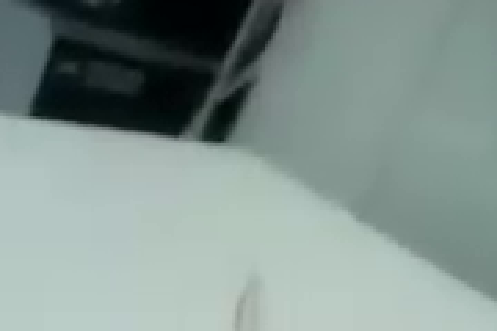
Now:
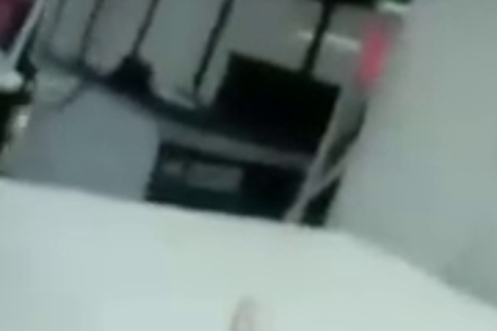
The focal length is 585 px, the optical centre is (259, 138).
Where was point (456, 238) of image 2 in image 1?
[372, 158]
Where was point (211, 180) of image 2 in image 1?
[109, 81]
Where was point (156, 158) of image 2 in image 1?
[49, 57]
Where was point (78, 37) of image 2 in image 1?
out of view
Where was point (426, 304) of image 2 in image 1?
[329, 250]
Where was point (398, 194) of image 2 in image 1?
[313, 107]
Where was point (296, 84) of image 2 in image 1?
out of view
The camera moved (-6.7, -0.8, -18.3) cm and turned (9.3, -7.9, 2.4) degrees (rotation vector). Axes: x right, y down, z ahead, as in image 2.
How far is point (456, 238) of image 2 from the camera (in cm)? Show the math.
In image 1: (372, 158)
Lens distortion: too large to triangulate
Depth by eye ≈ 261.5 cm
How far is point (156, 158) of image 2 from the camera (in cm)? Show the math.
In image 1: (49, 57)
Lens distortion: too large to triangulate
Depth by eye ≈ 230.4 cm
